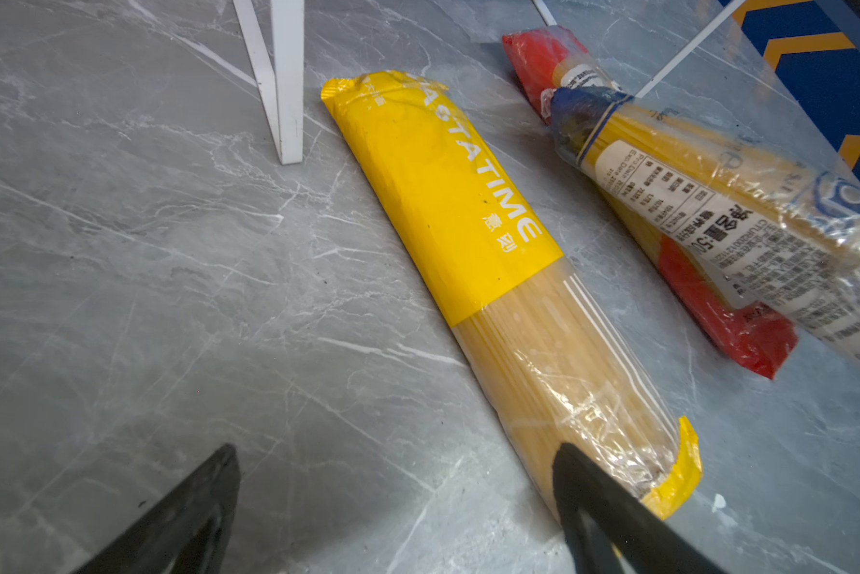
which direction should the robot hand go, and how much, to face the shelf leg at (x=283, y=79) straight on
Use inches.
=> left by 2.0 in / up by 3.8 in
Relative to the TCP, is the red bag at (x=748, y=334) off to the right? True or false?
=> true
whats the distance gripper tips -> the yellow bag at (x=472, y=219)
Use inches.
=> 4.8 in
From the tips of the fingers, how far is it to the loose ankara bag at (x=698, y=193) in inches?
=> 8.0 in
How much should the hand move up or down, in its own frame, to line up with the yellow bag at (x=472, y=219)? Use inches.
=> up by 1.4 in
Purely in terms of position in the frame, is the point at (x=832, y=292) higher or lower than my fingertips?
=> higher
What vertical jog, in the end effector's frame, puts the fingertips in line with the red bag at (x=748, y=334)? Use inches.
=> down by 1.5 in
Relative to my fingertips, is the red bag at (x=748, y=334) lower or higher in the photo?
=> higher
